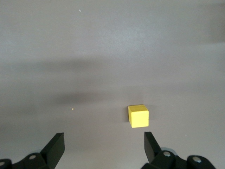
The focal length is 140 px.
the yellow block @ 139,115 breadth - 0.060 metres
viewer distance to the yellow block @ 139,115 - 0.380 metres
